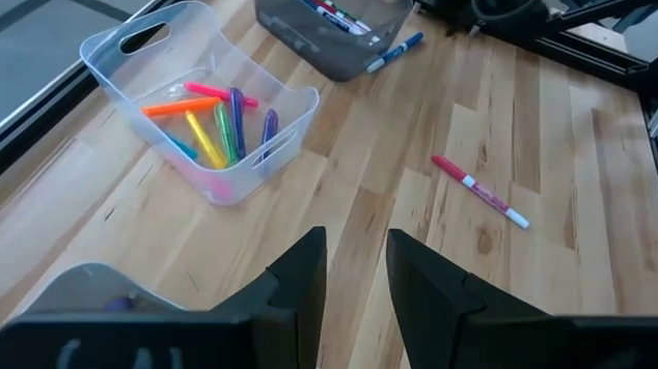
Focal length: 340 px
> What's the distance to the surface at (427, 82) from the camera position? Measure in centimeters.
49.0 centimeters.
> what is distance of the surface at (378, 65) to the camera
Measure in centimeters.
Depth: 48.0 centimeters.
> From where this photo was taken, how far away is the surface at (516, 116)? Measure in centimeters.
The surface at (516, 116) sits about 48.9 centimeters away.
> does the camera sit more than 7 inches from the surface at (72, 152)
yes
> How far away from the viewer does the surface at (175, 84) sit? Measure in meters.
The surface at (175, 84) sits about 0.404 meters away.
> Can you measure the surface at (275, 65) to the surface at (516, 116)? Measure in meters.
Roughly 0.354 meters.
